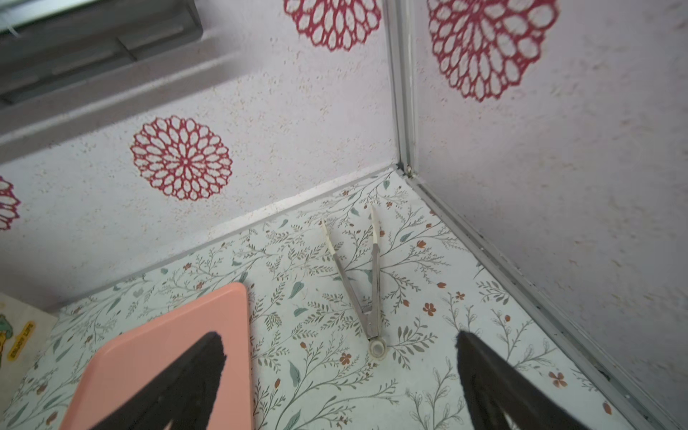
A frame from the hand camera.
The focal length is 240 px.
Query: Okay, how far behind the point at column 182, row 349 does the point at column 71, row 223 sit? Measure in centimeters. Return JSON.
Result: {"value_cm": 10.4}
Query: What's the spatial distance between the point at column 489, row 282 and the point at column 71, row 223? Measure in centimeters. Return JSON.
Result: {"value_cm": 75.6}
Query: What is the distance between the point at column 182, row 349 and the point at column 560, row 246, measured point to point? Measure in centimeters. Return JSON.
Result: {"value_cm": 54.9}
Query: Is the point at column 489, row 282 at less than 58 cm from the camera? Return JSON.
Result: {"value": true}
